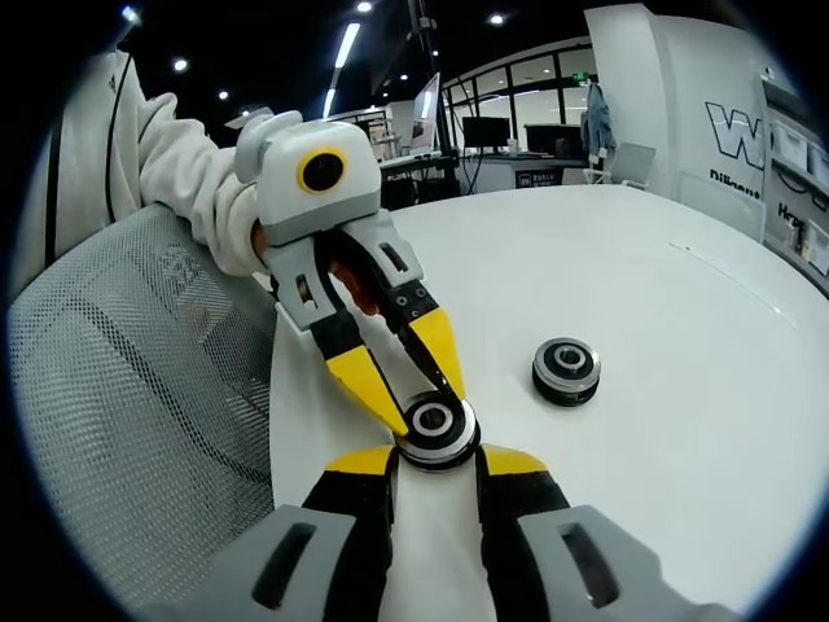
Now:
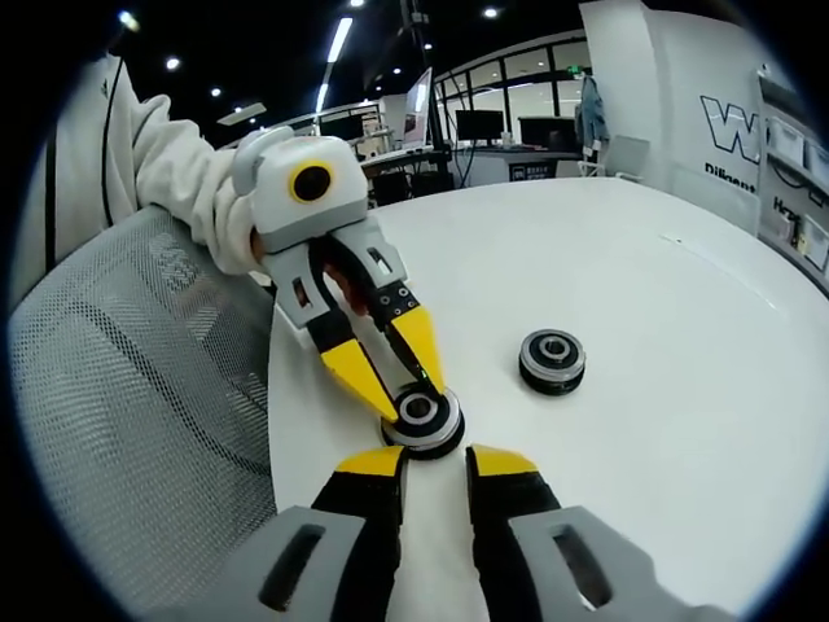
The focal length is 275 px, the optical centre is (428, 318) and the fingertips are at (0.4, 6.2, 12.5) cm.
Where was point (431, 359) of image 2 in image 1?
[452, 365]
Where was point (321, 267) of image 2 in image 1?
[328, 265]
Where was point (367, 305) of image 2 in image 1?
[379, 305]
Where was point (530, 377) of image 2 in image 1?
[544, 388]
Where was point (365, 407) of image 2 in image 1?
[372, 416]
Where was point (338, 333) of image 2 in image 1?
[345, 338]
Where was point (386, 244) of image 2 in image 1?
[400, 240]
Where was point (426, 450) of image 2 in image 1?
[440, 462]
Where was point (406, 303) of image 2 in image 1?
[424, 305]
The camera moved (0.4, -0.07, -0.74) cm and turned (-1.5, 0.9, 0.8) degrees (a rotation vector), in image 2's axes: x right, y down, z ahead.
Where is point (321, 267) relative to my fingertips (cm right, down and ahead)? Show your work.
Same point in image 1: (328, 265)
Lens distortion: small
Corrected for the turn = (328, 265) rotated by (1.5, -0.9, -0.8) degrees = (322, 259)
Parallax in y = 259 - 267 = -8 px, too small to triangulate
Depth by eye ≈ 18.0 cm
Right of the camera ≈ -7.5 cm
Down from the camera ≈ -3.5 cm
Offset = (right, down, depth) - fingertips = (-7.5, -3.5, 18.0) - (0.4, 6.2, 12.5) = (-7.9, -9.7, 5.5) cm
Would the fingertips close on that exact spot? no
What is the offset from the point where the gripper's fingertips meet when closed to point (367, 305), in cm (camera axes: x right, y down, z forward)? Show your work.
Same point in image 1: (379, 305)
Lens distortion: small
Corrected for the turn = (379, 305) rotated by (1.5, -0.9, -0.8) degrees = (374, 298)
Parallax in x = 374 - 367 = 7 px, too small to triangulate
Depth by eye ≈ 16.9 cm
Right of the camera = (x - centre x) · depth / focal length = (367 - 428) · 16.9 / 275 = -3.7 cm
Down from the camera = (y - centre y) · depth / focal length = (305 - 318) · 16.9 / 275 = -0.8 cm
Offset = (right, down, depth) - fingertips = (-3.7, -0.8, 16.9) - (0.4, 6.2, 12.5) = (-4.1, -7.0, 4.4) cm
Would the fingertips close on that exact spot? no
